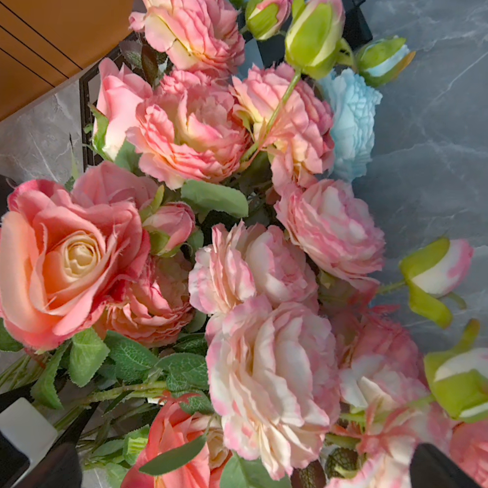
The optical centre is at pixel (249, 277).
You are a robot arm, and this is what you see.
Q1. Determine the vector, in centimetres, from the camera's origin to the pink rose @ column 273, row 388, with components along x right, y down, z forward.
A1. (1.2, 4.7, 14.2)

